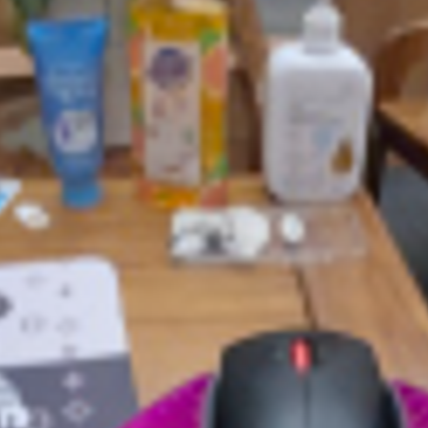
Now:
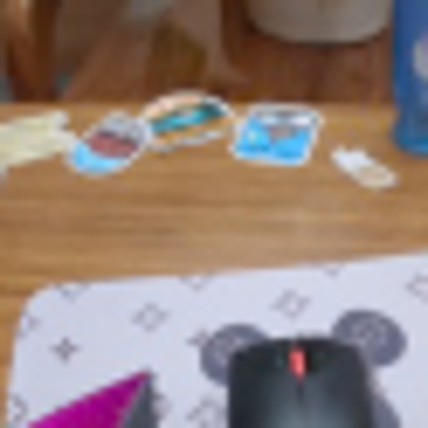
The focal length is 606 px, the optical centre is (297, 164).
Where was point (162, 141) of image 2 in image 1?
out of view
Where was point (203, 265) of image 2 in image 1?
out of view
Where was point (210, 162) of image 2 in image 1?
out of view
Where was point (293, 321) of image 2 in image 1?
out of view
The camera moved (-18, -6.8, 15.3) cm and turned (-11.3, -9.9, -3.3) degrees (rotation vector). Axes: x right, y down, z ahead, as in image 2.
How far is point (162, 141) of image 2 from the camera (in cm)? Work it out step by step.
In image 1: out of view, so can't triangulate
Depth ≈ 38.0 cm
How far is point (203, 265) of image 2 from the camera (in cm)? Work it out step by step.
In image 1: out of view, so can't triangulate
Depth ≈ 29.8 cm
